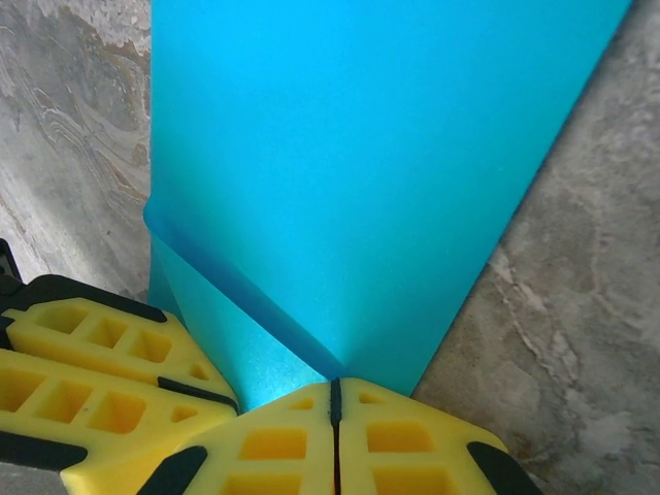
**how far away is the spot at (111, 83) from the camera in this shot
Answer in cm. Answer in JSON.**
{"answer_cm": 11.8}

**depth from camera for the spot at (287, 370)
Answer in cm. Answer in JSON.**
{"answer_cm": 10.4}

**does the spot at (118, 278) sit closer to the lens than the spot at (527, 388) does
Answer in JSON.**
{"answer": false}

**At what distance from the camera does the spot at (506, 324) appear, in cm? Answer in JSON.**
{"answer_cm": 6.6}

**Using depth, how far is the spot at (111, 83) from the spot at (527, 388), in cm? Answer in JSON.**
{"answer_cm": 13.2}

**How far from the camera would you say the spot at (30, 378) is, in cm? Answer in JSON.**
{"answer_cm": 9.3}

